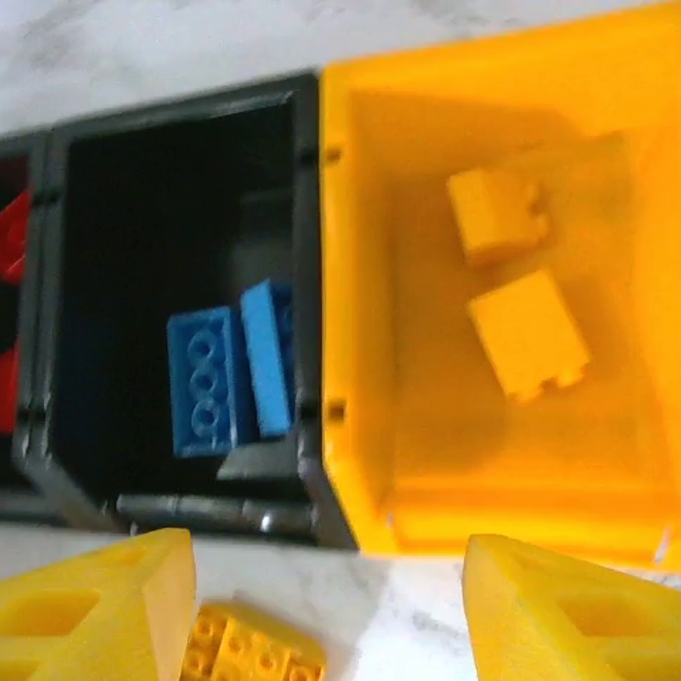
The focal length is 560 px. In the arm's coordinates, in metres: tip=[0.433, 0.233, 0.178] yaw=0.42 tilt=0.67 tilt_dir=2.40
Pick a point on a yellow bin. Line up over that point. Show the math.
Yellow bin: pixel (630, 467)
Spot straight below the gripper: (432, 496)
Gap right in the image ≈ 0.075 m
Gap up in the image ≈ 0.010 m
Image right, in the arm's axes = (cos(yaw), sin(yaw)) = (cos(0.42), sin(0.42)) = (0.913, 0.408)
Image up, in the arm's axes = (-sin(yaw), cos(yaw)) = (-0.408, 0.913)
Move = gap right × image right + gap up × image up = 0.075 × (0.913, 0.408) + 0.010 × (-0.408, 0.913) = (0.064, 0.040) m
Goal = tip + move = (0.433, 0.233) + (0.064, 0.040) = (0.497, 0.273) m
Distance to move = √(0.064² + 0.040²) = 0.075 m
Lined up before the move (within 0.02 m)? 0.075 ≥ 0.02, so no
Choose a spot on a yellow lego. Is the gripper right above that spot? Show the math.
Yellow lego: pixel (527, 327)
Spot straight below the gripper: (432, 496)
Gap right in the image ≈ 0.038 m
Gap up in the image ≈ 0.063 m
Image right, in the arm's axes = (cos(yaw), sin(yaw)) = (cos(0.42), sin(0.42)) = (0.913, 0.408)
Image up, in the arm's axes = (-sin(yaw), cos(yaw)) = (-0.408, 0.913)
Move = gap right × image right + gap up × image up = 0.038 × (0.913, 0.408) + 0.063 × (-0.408, 0.913) = (0.009, 0.073) m
Goal = tip + move = (0.433, 0.233) + (0.009, 0.073) = (0.442, 0.306) m
Distance to move = √(0.009² + 0.073²) = 0.074 m
Lined up (within 0.02 m)? 0.074 ≥ 0.02, so no
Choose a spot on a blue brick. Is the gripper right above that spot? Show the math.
Blue brick: pixel (207, 361)
Spot straight below the gripper: (432, 496)
Gap right in the image ≈ -0.101 m
Gap up in the image ≈ 0.057 m
Image right, in the arm's axes = (cos(yaw), sin(yaw)) = (cos(0.42), sin(0.42)) = (0.913, 0.408)
Image up, in the arm's axes = (-sin(yaw), cos(yaw)) = (-0.408, 0.913)
Move = gap right × image right + gap up × image up = -0.101 × (0.913, 0.408) + 0.057 × (-0.408, 0.913) = (-0.115, 0.011) m
Goal = tip + move = (0.433, 0.233) + (-0.115, 0.011) = (0.318, 0.244) m
Distance to move = √((-0.115)² + 0.011²) = 0.116 m
Lined up (within 0.02 m)? 0.116 ≥ 0.02, so no
